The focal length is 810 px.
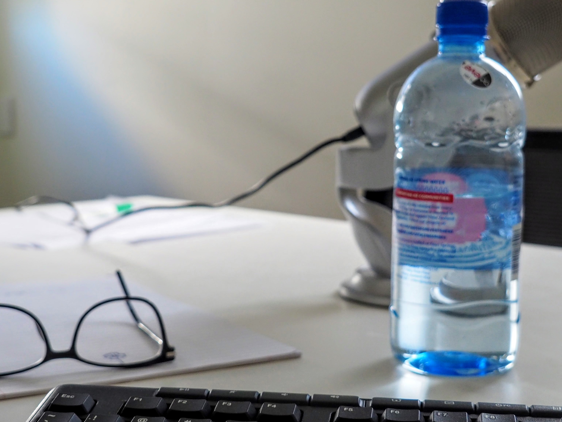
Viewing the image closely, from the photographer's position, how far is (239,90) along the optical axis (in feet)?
8.32

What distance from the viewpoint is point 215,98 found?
2620 mm

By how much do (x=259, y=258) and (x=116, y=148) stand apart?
207cm

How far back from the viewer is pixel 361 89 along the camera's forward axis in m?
0.84

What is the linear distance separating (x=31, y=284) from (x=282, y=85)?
63.7 inches

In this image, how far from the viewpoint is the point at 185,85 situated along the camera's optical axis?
2.71 m

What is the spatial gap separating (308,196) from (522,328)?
167cm

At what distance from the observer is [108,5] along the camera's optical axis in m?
2.96

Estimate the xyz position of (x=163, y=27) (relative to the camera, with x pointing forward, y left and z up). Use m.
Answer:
(2.75, 0.40, 0.62)

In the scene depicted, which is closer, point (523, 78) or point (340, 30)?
point (523, 78)

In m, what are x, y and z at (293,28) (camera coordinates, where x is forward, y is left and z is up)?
(2.37, -0.04, 0.53)

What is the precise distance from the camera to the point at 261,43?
96.8 inches

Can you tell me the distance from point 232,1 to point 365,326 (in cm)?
195

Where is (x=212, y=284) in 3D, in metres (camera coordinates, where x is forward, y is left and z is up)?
(0.91, 0.08, -0.08)

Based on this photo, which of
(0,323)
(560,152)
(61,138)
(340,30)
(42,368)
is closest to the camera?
(42,368)

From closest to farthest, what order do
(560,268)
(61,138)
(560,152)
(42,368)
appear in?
(42,368) < (560,268) < (560,152) < (61,138)

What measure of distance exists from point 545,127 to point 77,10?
199cm

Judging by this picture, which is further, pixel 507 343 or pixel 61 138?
pixel 61 138

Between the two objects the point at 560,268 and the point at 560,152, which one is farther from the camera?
the point at 560,152

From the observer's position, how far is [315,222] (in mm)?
1355

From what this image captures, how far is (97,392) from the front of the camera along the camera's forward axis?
1.55 ft

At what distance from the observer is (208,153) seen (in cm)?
266

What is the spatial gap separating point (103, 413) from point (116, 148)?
2.66 meters
